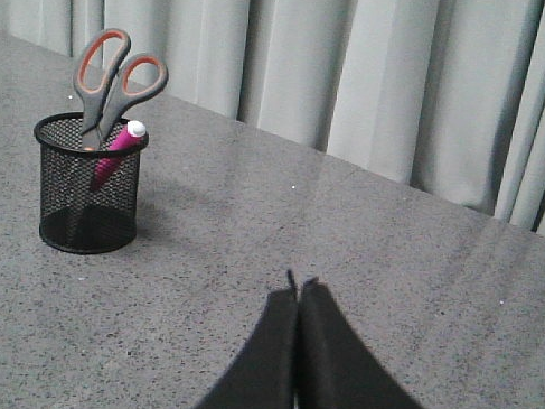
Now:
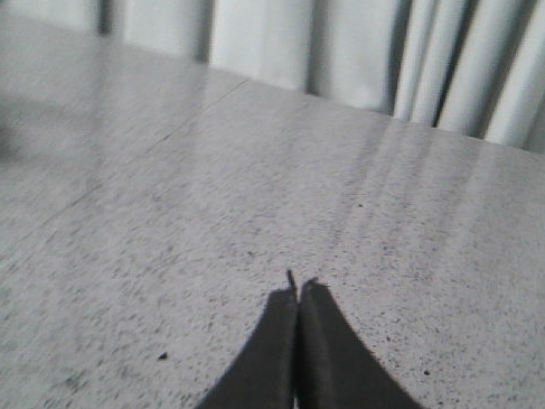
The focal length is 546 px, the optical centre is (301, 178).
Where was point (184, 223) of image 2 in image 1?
hidden
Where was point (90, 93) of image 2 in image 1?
[226, 179]
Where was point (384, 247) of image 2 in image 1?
[457, 359]
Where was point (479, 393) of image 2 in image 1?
out of view
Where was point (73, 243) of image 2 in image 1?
[203, 323]
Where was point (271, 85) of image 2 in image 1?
[378, 176]
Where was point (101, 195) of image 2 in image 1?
[226, 280]
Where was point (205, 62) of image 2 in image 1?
[321, 150]
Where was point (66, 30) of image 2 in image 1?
[212, 114]
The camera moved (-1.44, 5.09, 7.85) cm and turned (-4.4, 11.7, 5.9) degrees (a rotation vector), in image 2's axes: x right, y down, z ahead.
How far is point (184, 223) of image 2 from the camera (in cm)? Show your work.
In image 1: hidden, so can't triangulate
Estimated depth ≈ 36.4 cm
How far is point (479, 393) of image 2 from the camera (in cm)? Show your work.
In image 1: out of view, so can't triangulate
Estimated depth ≈ 27.6 cm
